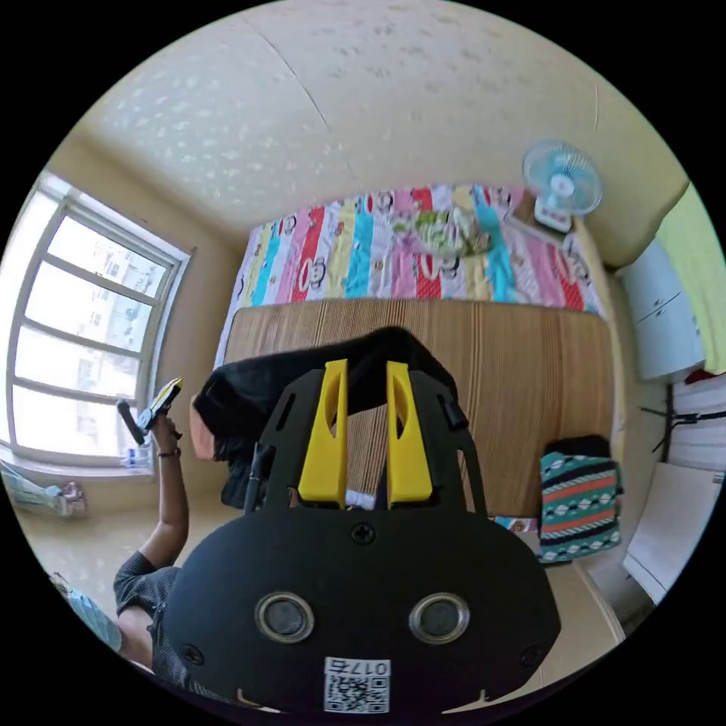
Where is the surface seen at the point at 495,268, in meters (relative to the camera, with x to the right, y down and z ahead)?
(0.488, -0.373, 0.638)

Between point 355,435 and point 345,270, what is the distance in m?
0.66

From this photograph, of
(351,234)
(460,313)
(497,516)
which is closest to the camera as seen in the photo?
(497,516)

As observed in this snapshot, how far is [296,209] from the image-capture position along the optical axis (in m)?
1.05

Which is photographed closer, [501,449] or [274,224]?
[501,449]

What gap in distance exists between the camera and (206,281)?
120.0 cm

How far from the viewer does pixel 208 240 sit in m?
1.12

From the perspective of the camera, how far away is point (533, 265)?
0.58 meters

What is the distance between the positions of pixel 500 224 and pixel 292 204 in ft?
3.74

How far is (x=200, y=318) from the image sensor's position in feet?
3.93

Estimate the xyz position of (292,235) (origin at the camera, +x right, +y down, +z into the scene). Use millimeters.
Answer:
(-404, -761, 1019)

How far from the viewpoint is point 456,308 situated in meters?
0.65

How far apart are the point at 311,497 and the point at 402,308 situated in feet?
2.37

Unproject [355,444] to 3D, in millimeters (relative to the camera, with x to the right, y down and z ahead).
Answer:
(-24, 232, 636)

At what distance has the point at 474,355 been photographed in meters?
0.60

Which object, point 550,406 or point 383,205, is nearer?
point 550,406

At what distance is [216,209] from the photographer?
94.7 centimetres

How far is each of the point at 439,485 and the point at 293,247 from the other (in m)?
1.22

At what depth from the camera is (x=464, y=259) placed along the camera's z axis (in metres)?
0.69

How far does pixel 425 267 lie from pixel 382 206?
467 millimetres

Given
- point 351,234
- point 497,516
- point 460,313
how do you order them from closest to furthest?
point 497,516 → point 460,313 → point 351,234

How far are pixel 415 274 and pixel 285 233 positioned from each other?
2.786 feet

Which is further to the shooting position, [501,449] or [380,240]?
[380,240]
